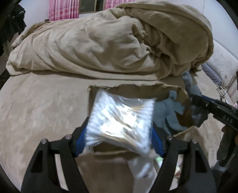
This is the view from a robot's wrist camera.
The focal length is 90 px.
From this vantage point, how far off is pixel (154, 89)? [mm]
It's 209 mm away.
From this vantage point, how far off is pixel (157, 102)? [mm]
It's 208 mm away.
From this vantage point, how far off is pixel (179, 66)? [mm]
It's 352 mm away.
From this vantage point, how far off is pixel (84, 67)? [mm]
It's 276 mm away.
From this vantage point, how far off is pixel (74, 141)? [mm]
It's 68 mm away.
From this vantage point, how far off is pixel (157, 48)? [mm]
It's 296 mm away.
